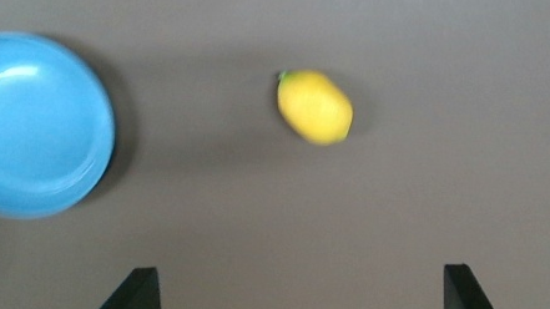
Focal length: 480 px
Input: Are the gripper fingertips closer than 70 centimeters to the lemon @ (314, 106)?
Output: yes
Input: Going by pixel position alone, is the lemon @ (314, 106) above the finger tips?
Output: yes
